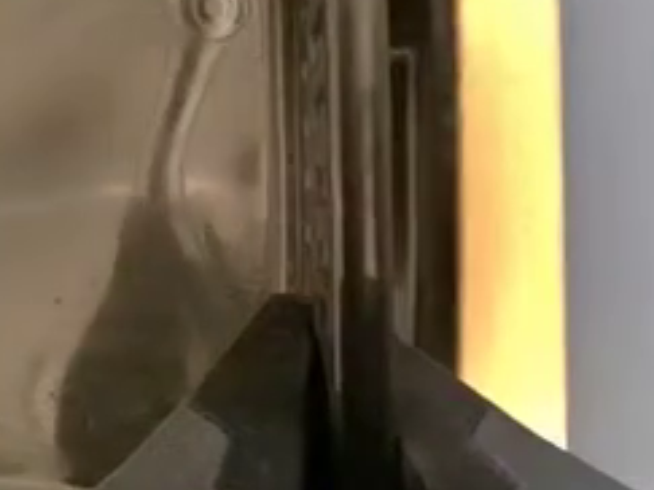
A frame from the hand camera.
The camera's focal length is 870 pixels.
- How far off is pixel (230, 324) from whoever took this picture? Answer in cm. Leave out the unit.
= 17.4
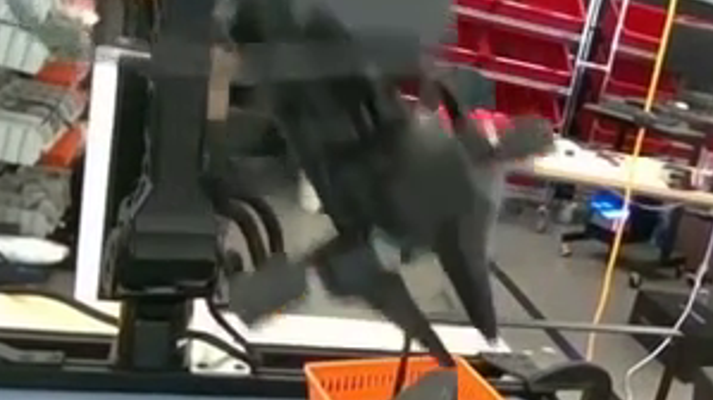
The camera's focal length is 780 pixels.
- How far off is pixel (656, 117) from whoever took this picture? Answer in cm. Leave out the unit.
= 358.1
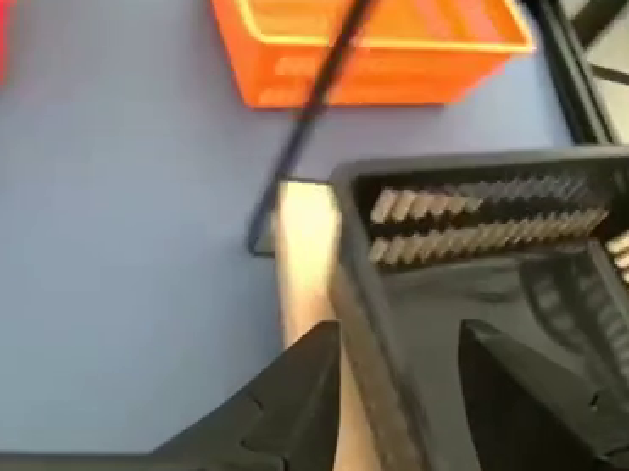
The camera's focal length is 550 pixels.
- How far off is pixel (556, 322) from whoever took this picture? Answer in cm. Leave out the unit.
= 21.1
